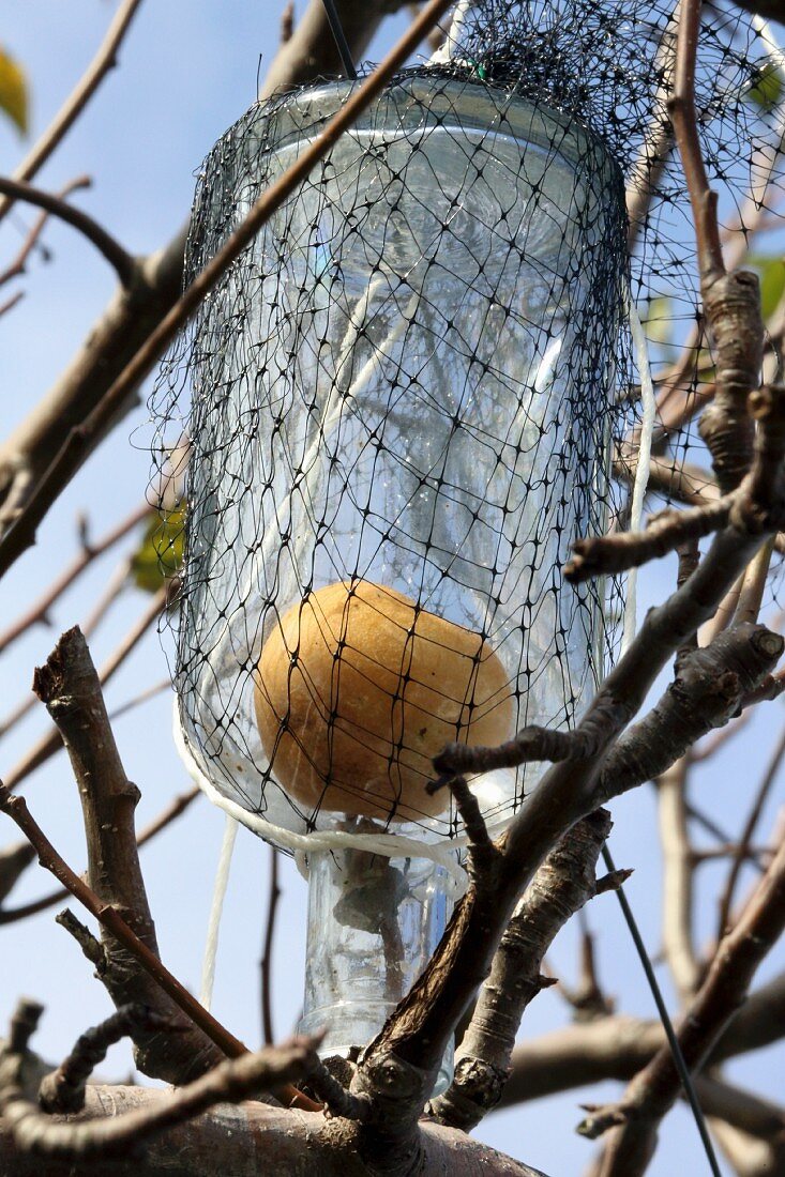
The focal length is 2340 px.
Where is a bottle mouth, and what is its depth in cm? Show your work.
Position in the image: (361, 1033)
Edges: (303, 1014), (454, 1069)
Size in the image = sqrt((454 - 303)^2 + (1069 - 1014)^2) = 161 px
Real size ≈ 3.6 cm
Distance = focal length * real size / size in the image = 2340 * 3.6 / 161 = 52.3 cm
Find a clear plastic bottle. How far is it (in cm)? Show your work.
Position in the image: (398, 449)
Edges: (328, 1043), (448, 82)
Size in the image = sqrt((448 - 328)^2 + (1043 - 82)^2) = 968 px
Real size ≈ 23.4 cm
Distance = focal length * real size / size in the image = 2340 * 23.4 / 968 = 56.6 cm
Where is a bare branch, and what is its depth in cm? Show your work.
Position in the image: (519, 973)
Edges: (452, 1122), (600, 810)
Size in the image = sqrt((600 - 452)^2 + (1122 - 810)^2) = 345 px
Real size ≈ 7.9 cm
Distance = focal length * real size / size in the image = 2340 * 7.9 / 345 = 53.6 cm
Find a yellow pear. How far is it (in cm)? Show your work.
Position in the image: (373, 701)
Edges: (257, 707), (510, 691)
Size in the image = sqrt((510 - 257)^2 + (707 - 691)^2) = 254 px
Real size ≈ 5.6 cm
Distance = focal length * real size / size in the image = 2340 * 5.6 / 254 = 51.6 cm
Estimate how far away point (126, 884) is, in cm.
51.6
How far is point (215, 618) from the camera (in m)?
0.561
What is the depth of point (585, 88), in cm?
60.6
